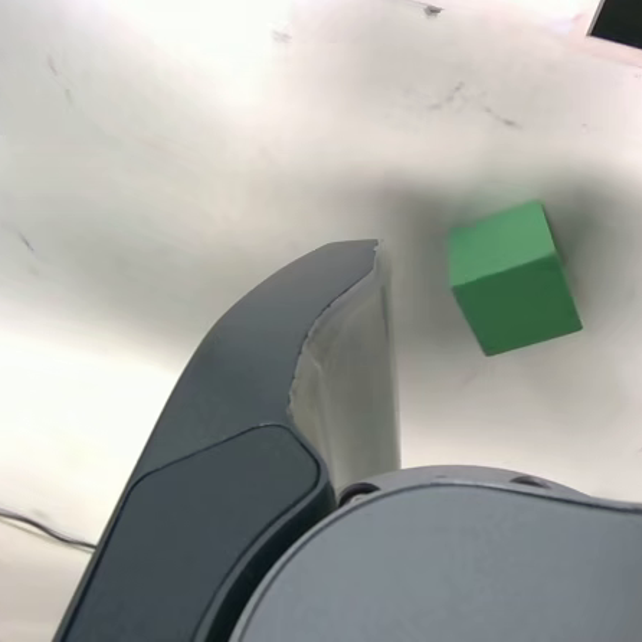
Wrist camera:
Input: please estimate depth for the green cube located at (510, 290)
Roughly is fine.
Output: 8 inches
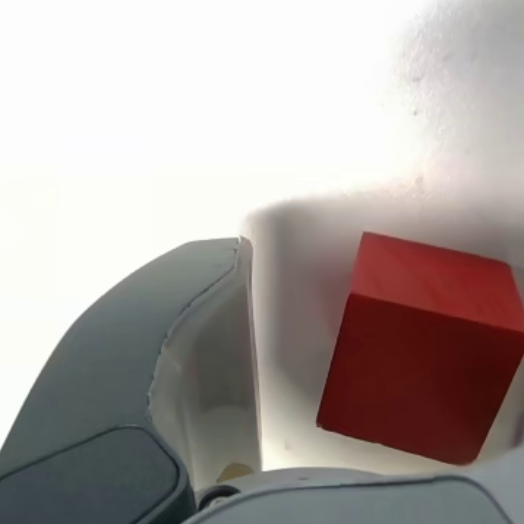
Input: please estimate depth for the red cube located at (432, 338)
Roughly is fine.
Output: 5 inches
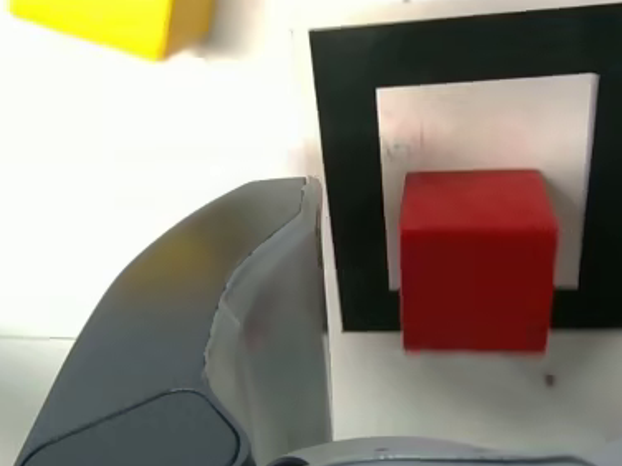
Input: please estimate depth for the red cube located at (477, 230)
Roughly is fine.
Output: 7 inches
